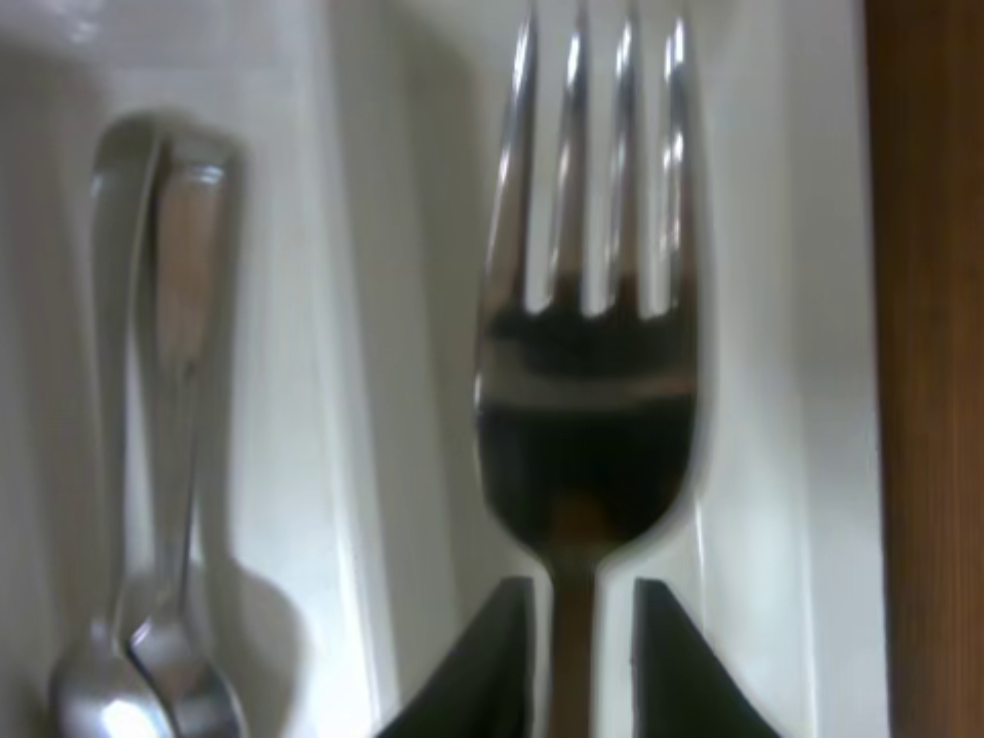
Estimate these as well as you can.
Q: Which way should the end effector shift to line up with the metal spoon near (x=105, y=704), left or right?
A: Going by the photo, left.
Q: Looking through the gripper camera, what's the vertical distance between the gripper's aim line and the metal spoon near (x=105, y=704)? A rough figure will do.
A: 3 inches down relative to the gripper axis.
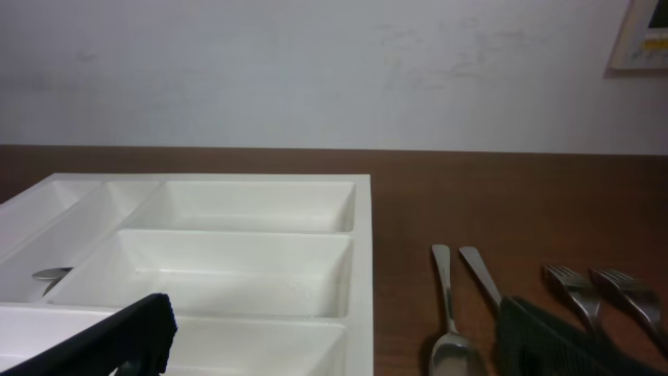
Q: Which way should the end effector shift to line up with the tray near (x=244, y=243), left or right?
A: Going by the photo, left.
Q: Looking through the gripper camera, what's the vertical distance between the gripper's aim line and the metal spoon near (x=455, y=360)? A rough figure will do.
A: 6 inches down relative to the gripper axis.
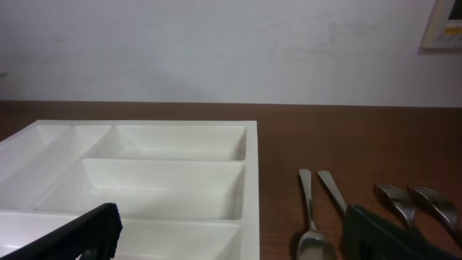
Q: Which way should the end effector shift to line up with the metal spoon near (x=315, y=249), left or right?
A: Going by the photo, right.
Q: Looking through the gripper camera, what's the vertical distance between the gripper's aim line and the metal spoon near (x=315, y=249)? A rough figure will do.
A: 6 inches down relative to the gripper axis.
